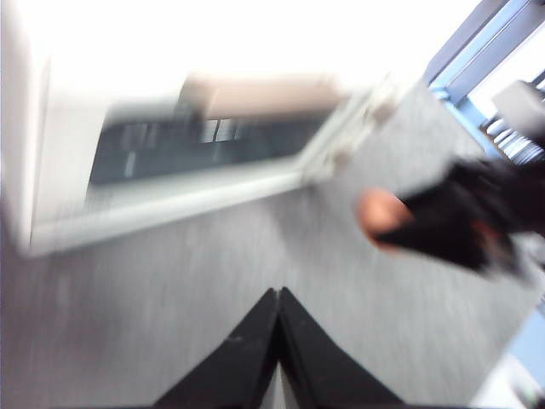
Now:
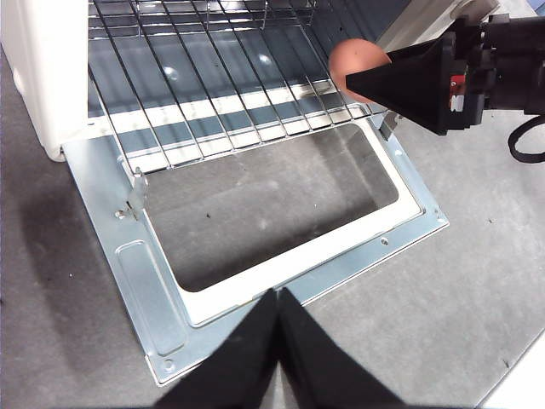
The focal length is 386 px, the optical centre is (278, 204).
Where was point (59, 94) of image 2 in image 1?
[40, 182]
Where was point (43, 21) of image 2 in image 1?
[37, 129]
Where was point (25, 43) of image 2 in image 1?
[17, 144]
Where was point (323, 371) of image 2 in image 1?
on the gripper
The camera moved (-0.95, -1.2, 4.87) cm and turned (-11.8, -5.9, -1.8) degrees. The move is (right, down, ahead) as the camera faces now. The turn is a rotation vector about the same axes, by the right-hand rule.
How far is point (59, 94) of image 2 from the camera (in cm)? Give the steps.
Match in image 1: (40, 182)
Lens distortion: small
Corrected for the turn = (40, 182) rotated by (11.8, 5.9, 1.8) degrees = (87, 97)
Disparity in x = 87 − 59 = 28 px
Pixels from centre = 87 − 278 = -191 px
Depth = (focal length × move right − pixels from centre × move ahead) ÷ disparity = (386 × (-0.95) − (-191) × 4.87) ÷ 28 = (-366.7 − (-930.17)) ÷ 28 = 563.47 ÷ 28 = 20.1 cm
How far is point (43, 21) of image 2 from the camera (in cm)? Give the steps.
Match in image 1: (37, 129)
Lens distortion: small
Corrected for the turn = (37, 129) rotated by (11.8, 5.9, 1.8) degrees = (80, 42)
Disparity in x = 80 − 43 = 37 px
Pixels from centre = 80 − 278 = -198 px
Depth = (focal length × move right − pixels from centre × move ahead) ÷ disparity = (386 × (-0.95) − (-198) × 4.87) ÷ 37 = (-366.7 − (-964.26)) ÷ 37 = 597.56 ÷ 37 = 16.2 cm
